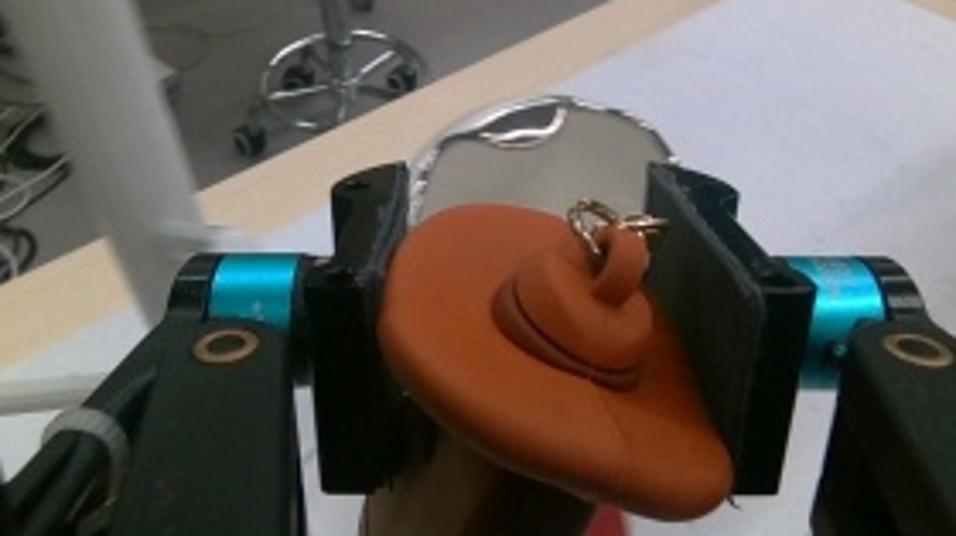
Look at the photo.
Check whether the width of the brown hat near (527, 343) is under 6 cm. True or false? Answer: True
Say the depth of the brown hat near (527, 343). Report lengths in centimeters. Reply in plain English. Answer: Somewhere near 8.2 cm.
